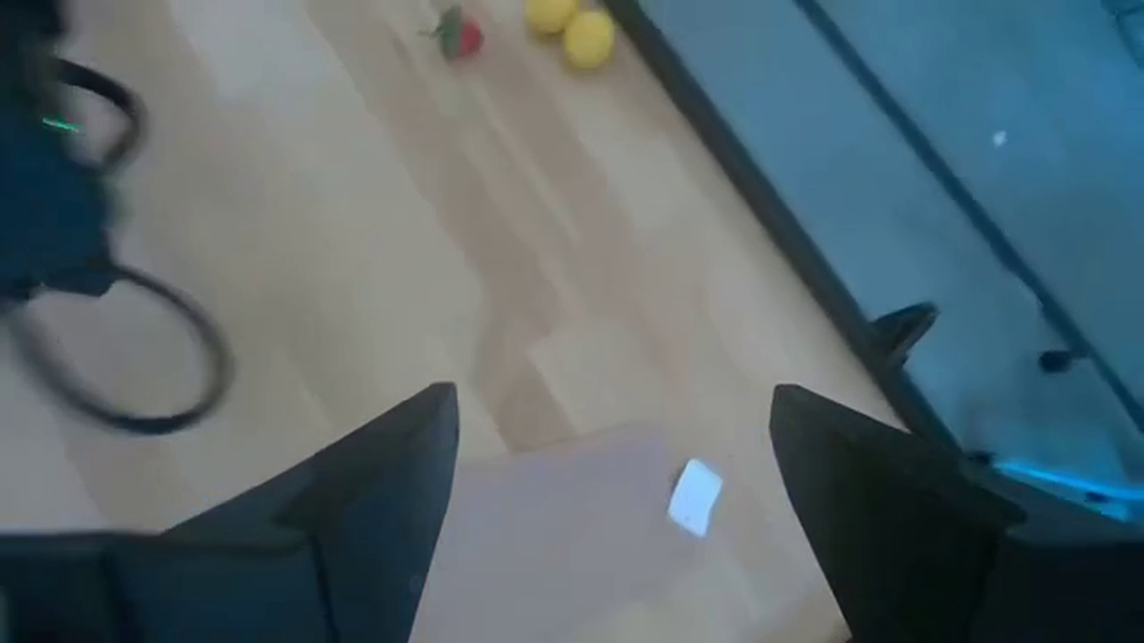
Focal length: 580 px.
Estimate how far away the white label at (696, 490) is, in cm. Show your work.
True size ≈ 5.0 cm
Edge pixels: (684, 528), (705, 464)
Size in the image = √((705 - 684)² + (528 - 464)²) = 67 px
Distance from the camera = focal length · true size / size in the image = 580 · 5.0 / 67 = 43.3 cm
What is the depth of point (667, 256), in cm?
48.4
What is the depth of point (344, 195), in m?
0.444
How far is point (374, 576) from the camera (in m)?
0.070
